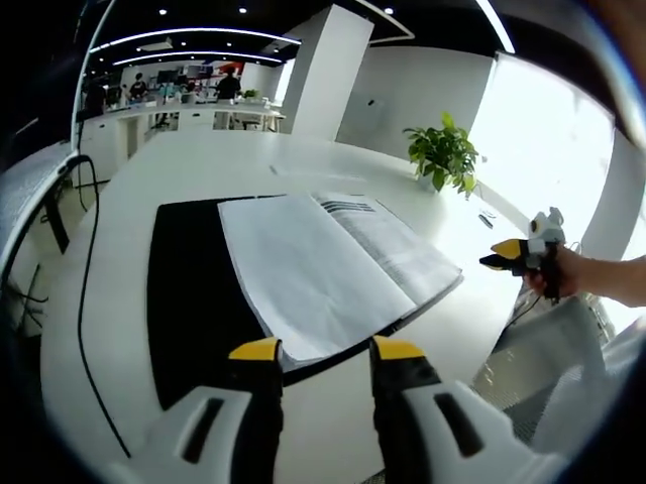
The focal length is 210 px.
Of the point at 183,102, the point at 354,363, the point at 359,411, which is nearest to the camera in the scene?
the point at 359,411

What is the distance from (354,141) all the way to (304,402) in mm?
3801

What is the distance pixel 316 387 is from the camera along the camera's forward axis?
154mm

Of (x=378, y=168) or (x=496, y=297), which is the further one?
(x=378, y=168)

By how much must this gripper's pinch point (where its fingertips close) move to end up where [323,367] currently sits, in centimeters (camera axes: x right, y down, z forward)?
(-0.6, 5.7, 5.7)

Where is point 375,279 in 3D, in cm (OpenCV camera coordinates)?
(6.6, 5.0, 27.4)

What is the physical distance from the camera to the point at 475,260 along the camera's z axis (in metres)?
0.45

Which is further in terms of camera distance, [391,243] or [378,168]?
[378,168]

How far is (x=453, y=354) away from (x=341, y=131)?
3.96 meters

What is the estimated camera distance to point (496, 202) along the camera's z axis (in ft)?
5.78

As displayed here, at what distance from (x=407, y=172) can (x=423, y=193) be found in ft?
1.06

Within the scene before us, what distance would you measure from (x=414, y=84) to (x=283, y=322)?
11.466ft

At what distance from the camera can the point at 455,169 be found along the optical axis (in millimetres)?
704

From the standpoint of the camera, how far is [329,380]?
0.16 meters

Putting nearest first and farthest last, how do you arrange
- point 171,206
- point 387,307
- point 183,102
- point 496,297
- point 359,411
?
point 359,411, point 387,307, point 171,206, point 496,297, point 183,102

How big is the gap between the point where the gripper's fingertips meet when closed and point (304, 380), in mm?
79

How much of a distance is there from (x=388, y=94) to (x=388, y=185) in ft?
10.02

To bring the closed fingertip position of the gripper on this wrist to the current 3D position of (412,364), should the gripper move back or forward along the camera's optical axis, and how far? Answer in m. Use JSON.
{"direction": "back", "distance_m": 0.040}

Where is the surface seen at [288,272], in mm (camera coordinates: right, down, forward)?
(-45, 37, 251)

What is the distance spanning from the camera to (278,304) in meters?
0.21

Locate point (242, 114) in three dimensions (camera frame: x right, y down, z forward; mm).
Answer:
(-1636, -2515, 3402)

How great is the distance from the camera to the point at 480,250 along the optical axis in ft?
1.68

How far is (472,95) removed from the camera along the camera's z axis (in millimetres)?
1697

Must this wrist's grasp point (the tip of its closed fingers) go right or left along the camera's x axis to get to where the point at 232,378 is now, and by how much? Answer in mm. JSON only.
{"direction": "left", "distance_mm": 39}

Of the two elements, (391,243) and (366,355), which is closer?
(366,355)

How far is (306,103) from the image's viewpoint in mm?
2381

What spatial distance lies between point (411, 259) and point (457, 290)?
112 mm
